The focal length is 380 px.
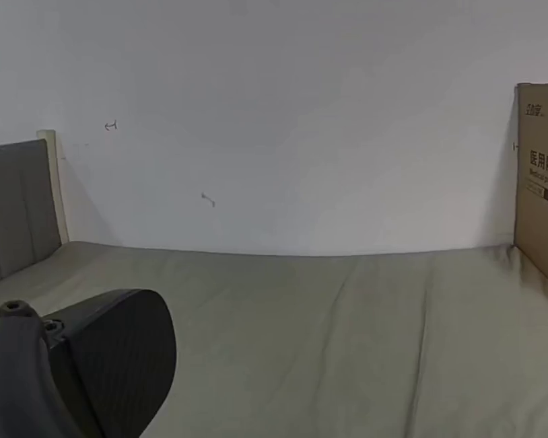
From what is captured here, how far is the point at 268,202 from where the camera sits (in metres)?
1.150

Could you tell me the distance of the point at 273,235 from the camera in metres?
1.180

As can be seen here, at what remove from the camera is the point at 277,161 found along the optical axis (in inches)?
43.58

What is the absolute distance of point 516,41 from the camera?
846 millimetres

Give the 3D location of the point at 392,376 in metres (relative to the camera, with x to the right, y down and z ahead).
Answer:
(0.181, 0.275, 0.607)

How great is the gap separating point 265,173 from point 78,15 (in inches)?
33.80

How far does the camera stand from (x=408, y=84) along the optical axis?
37.79 inches

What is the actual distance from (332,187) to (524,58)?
691 millimetres

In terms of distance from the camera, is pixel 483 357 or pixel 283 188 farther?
pixel 283 188

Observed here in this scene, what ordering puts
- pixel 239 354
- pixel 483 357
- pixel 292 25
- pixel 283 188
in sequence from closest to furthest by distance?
pixel 483 357 → pixel 239 354 → pixel 292 25 → pixel 283 188

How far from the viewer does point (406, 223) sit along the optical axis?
3.558ft

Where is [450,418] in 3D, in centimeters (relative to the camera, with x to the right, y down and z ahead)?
(22.9, 31.0, 48.6)

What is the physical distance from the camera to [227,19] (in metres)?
1.014

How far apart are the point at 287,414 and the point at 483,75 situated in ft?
3.178

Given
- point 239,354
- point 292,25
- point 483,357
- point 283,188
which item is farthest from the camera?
point 283,188

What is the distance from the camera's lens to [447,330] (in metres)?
0.698

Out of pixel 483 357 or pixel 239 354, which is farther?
pixel 239 354

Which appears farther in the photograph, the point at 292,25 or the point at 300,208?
the point at 300,208

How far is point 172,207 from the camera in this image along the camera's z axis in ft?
4.025

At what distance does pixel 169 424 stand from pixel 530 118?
42.31 inches

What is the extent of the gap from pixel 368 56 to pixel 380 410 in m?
0.863

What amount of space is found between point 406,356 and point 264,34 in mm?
891

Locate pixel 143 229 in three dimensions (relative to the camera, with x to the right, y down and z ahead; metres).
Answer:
(-0.439, 0.050, 1.277)
